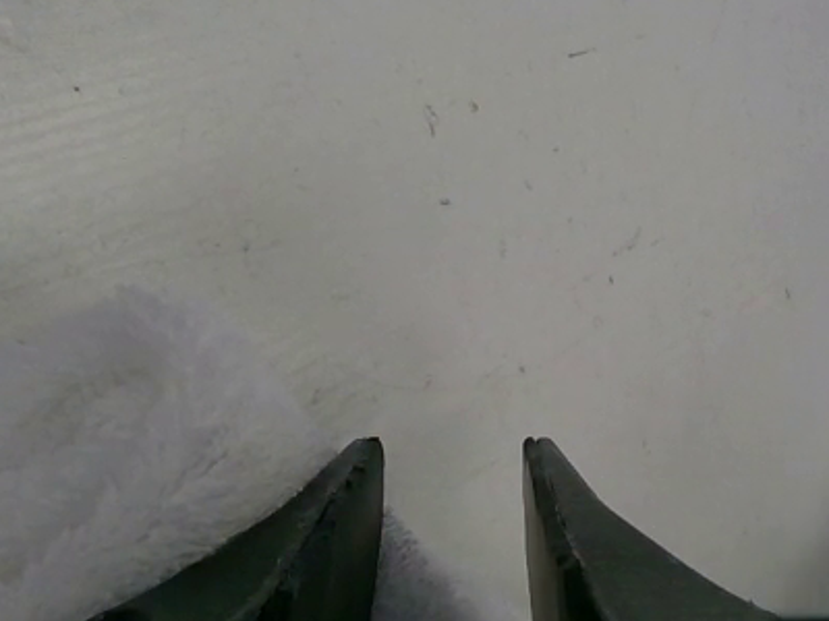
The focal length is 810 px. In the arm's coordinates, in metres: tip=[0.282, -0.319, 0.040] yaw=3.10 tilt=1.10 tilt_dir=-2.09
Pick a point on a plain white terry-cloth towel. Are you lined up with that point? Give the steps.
Plain white terry-cloth towel: at (104, 446)
Spot straight below the gripper: (347, 440)
Error right in the image ≈ -0.052 m
Error up in the image ≈ 0.002 m
Image right, in the arm's axes = (cos(yaw), sin(yaw)) = (cos(3.10), sin(3.10)) = (-0.999, 0.042)
Image up, in the arm's axes = (-sin(yaw), cos(yaw)) = (-0.042, -0.999)
Move = error right * image right + error up * image up = -0.052 * (-0.999, 0.042) + 0.002 * (-0.042, -0.999) = (0.052, -0.004) m
Target = tip + move = (0.282, -0.319) + (0.052, -0.004) = (0.334, -0.323) m
Distance to move = sqrt(0.052^2 + (-0.004)^2) = 0.052 m
Lined up (within 0.02 m)? 0.052 >= 0.02, so no
